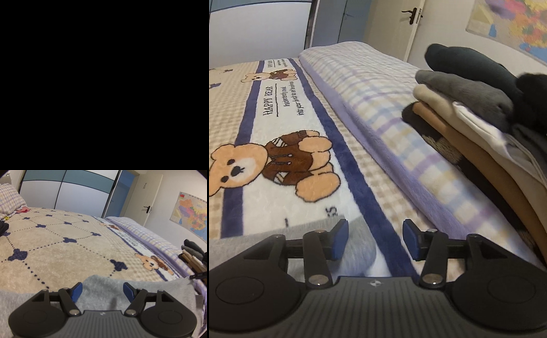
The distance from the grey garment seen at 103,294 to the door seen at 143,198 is 2379 millimeters.
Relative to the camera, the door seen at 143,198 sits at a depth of 1748 millimeters.
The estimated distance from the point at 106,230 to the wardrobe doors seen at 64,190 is 1182 millimeters.
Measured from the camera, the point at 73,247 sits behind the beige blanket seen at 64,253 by 45 millimeters.
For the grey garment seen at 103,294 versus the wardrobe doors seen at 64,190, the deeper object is the wardrobe doors.
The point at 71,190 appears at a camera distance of 1188 millimeters.
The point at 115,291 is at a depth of 177 millimeters.
